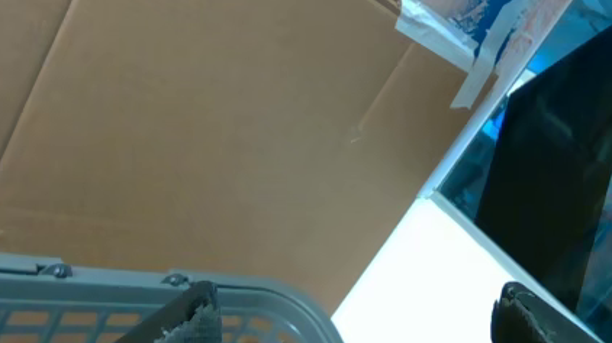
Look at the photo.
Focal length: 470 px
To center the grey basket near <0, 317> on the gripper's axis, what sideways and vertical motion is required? Left by 27 cm and down by 20 cm.
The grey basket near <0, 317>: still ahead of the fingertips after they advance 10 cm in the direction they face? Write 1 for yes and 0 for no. 1
